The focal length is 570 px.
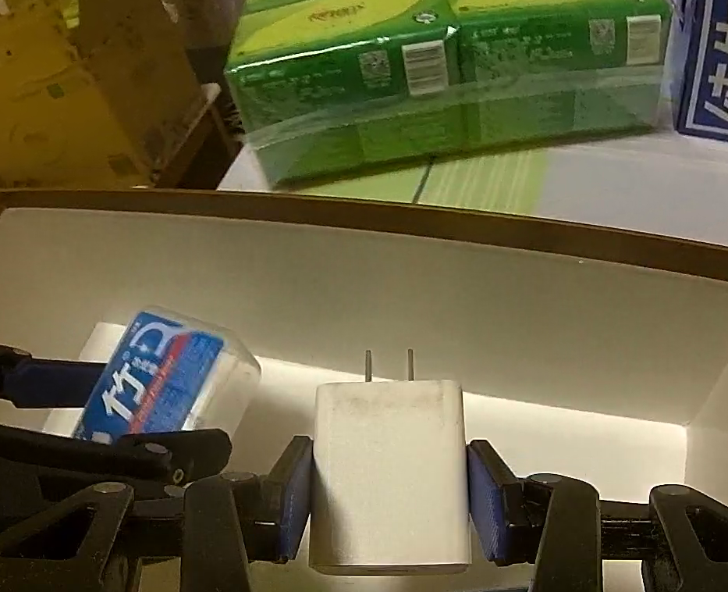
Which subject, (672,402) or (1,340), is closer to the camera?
(672,402)

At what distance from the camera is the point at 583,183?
0.338 m

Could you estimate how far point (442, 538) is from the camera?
0.122m

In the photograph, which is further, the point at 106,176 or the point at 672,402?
the point at 106,176

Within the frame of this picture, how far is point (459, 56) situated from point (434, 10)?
0.113ft

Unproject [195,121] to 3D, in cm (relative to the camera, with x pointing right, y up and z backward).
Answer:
(-34.3, 35.3, -111.6)

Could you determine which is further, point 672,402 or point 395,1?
point 395,1

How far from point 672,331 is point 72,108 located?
3.166ft

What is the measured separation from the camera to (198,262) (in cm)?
24.5

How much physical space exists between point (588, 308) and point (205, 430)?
140 mm

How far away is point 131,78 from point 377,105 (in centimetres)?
75.5

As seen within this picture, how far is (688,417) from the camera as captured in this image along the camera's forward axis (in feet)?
0.738

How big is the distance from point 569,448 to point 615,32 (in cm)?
23.3

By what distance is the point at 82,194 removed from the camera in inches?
9.24

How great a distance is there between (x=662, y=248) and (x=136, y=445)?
0.555ft

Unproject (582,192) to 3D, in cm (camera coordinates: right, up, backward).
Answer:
(13.1, 6.3, -33.3)

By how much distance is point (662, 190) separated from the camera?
1.057ft

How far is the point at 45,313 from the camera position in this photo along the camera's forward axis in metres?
0.298

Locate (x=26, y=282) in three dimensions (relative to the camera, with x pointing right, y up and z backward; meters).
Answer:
(-0.184, 0.009, -0.282)

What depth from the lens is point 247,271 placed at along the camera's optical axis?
0.239 m

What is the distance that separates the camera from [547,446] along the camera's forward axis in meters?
0.244

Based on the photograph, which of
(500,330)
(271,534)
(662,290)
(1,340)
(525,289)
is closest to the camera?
(271,534)

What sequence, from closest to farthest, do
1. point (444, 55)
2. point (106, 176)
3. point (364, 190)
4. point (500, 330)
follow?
1. point (500, 330)
2. point (444, 55)
3. point (364, 190)
4. point (106, 176)
